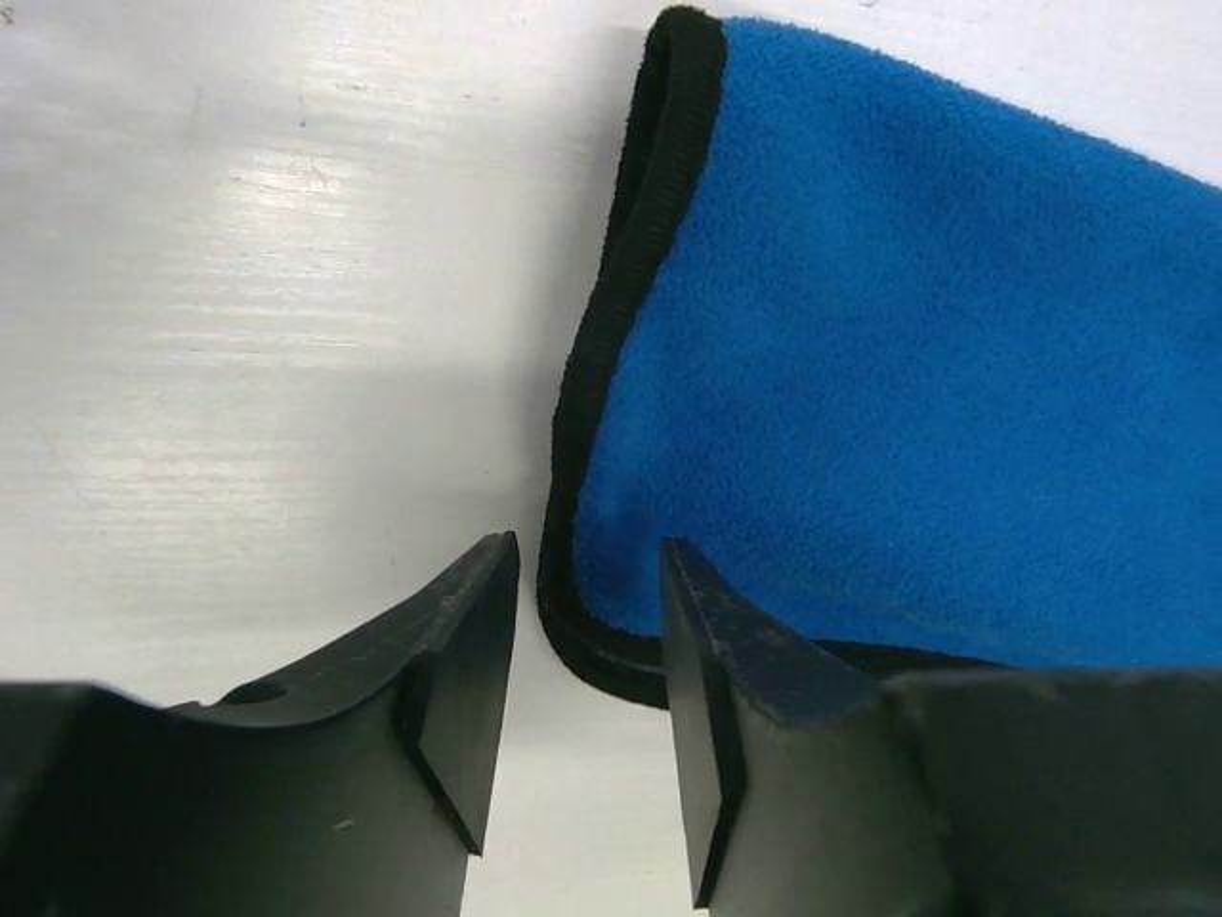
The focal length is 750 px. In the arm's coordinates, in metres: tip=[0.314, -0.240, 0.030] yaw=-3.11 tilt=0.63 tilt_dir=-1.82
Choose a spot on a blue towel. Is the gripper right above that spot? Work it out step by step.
Blue towel: pixel (898, 358)
Where the gripper would land: (579, 532)
Error right in the picture ≈ 0.071 m
Error up in the picture ≈ 0.035 m
Picture right, in the arm's axes = (cos(yaw), sin(yaw)) = (cos(-3.11), sin(-3.11)) = (-1.000, -0.032)
Picture up, in the arm's axes = (-sin(yaw), cos(yaw)) = (0.032, -1.000)
Move = error right × picture right + error up × picture up = 0.071 × (-1.000, -0.032) + 0.035 × (0.032, -1.000) = (-0.070, -0.037) m
Target = tip + move = (0.314, -0.240) + (-0.070, -0.037) = (0.244, -0.277) m
Distance to move = √((-0.070)² + (-0.037)²) = 0.079 m
Lined up (within 0.02 m)? 0.079 ≥ 0.02, so no
